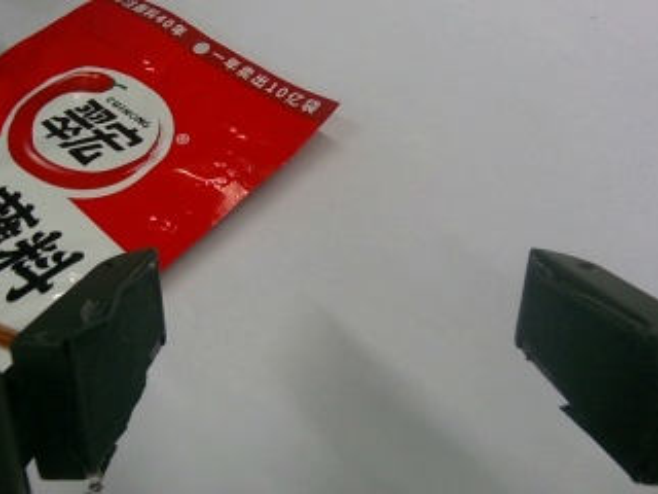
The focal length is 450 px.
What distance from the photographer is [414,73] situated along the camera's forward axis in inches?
8.94

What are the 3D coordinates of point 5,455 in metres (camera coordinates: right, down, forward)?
(-0.036, 0.023, 0.047)

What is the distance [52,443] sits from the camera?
0.06 m

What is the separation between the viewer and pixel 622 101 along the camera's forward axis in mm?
225

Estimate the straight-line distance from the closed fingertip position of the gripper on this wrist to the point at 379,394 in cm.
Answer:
5.3

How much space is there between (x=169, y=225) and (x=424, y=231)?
97 millimetres

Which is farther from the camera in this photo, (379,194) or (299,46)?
(299,46)

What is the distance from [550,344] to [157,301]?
0.248 feet

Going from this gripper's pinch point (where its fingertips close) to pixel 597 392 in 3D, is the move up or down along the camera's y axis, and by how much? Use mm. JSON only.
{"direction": "down", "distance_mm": 18}

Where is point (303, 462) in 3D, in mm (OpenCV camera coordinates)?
(-8, 64, 132)

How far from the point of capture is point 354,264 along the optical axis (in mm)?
168

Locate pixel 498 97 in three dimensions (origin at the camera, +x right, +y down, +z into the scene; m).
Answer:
(0.082, -0.072, 0.221)

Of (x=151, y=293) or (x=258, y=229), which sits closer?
(x=151, y=293)

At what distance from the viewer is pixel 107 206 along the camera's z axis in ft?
0.53

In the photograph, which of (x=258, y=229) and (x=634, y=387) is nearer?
(x=634, y=387)

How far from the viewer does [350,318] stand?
0.514 feet

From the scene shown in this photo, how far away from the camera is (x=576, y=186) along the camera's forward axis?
194 mm

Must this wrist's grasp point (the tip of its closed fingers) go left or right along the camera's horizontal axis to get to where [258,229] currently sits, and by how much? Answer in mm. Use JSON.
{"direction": "left", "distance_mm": 30}

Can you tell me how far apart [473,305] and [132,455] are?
0.401 feet

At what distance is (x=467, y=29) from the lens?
24.9 cm

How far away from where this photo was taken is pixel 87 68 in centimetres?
20.1

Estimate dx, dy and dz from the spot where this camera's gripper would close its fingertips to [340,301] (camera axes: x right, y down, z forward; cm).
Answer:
(0.2, 1.3, 4.7)

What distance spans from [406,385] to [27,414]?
0.11 m

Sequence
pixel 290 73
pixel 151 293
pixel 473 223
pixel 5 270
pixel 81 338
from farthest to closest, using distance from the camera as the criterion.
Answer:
pixel 290 73 → pixel 473 223 → pixel 5 270 → pixel 151 293 → pixel 81 338

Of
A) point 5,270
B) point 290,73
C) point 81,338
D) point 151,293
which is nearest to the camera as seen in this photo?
point 81,338

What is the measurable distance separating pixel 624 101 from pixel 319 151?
0.15m

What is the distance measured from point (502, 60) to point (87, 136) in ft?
0.67
